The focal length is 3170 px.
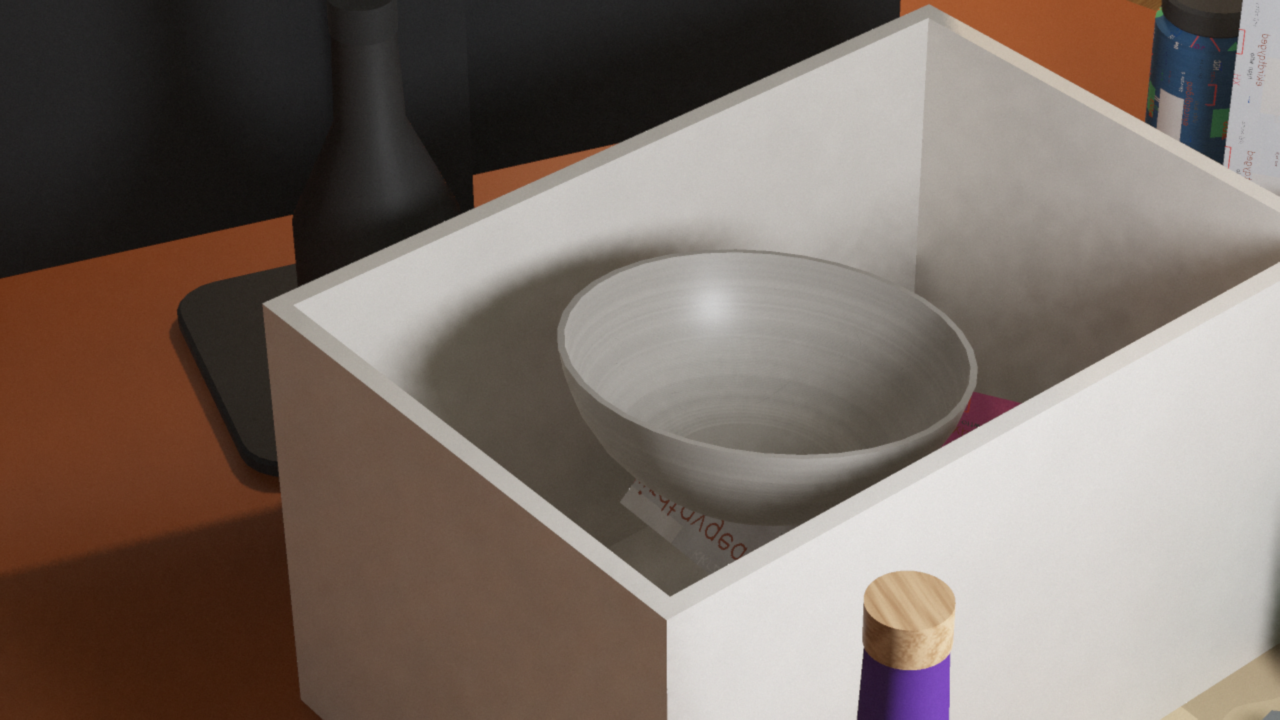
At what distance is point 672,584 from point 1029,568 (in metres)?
0.251

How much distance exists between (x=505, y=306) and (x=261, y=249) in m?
0.374

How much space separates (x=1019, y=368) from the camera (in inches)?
60.71

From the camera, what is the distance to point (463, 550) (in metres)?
1.252

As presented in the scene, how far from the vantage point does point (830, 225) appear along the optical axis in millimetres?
1516

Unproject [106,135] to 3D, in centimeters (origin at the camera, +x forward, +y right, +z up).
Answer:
(151.6, -25.5, 10.7)

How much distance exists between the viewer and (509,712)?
1.276 metres

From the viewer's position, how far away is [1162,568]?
4.469ft

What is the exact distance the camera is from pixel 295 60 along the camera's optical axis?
153.2 cm

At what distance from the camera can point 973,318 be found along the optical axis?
5.103 ft

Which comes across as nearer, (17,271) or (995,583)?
(995,583)

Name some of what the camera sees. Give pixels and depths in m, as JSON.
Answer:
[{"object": "bowl", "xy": [762, 379], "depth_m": 1.380}]

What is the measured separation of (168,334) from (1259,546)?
23.37 inches

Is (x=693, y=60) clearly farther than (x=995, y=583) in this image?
Yes

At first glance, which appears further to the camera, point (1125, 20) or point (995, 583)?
point (1125, 20)

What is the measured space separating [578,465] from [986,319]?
8.71 inches

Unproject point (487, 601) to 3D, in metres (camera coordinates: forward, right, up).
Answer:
(1.253, -0.060, -0.095)

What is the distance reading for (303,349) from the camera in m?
1.295
